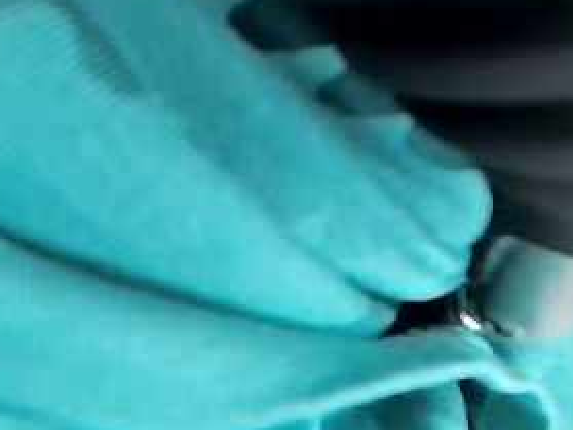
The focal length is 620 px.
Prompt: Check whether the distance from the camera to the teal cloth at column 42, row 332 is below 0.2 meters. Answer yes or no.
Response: Yes.

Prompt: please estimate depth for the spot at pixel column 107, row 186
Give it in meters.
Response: 0.076 meters.

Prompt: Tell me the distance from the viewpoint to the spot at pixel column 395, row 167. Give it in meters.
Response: 0.093 meters.

